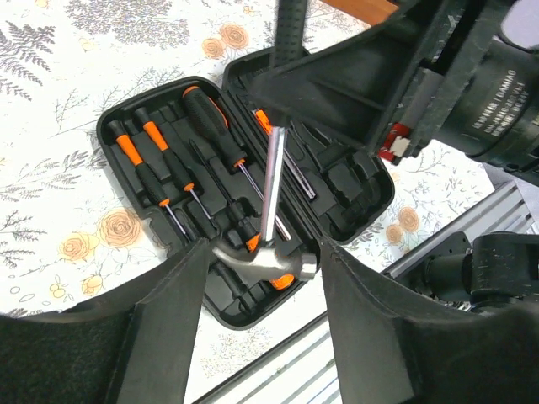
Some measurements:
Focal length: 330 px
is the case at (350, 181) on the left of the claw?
No
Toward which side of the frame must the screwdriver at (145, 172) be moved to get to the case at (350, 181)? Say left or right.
Right
